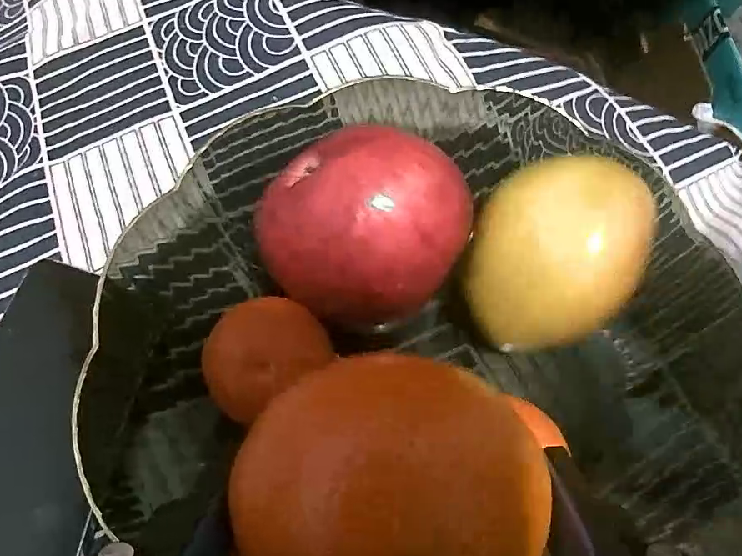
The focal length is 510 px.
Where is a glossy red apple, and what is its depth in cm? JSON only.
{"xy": [363, 224], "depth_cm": 14.8}
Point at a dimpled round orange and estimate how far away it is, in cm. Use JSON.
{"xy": [388, 508], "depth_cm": 7.5}
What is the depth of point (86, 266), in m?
0.19
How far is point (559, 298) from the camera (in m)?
0.16
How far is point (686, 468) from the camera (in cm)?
18.6
